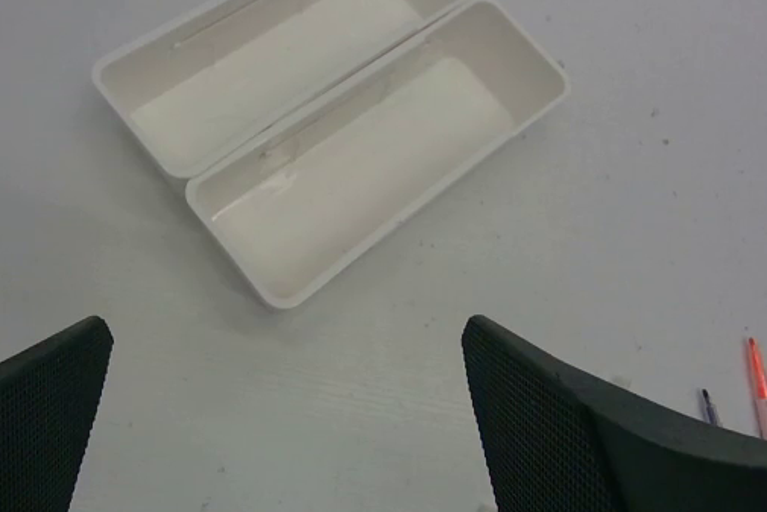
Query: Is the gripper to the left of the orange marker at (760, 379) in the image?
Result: yes
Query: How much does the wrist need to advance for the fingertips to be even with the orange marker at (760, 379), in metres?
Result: 0.138 metres
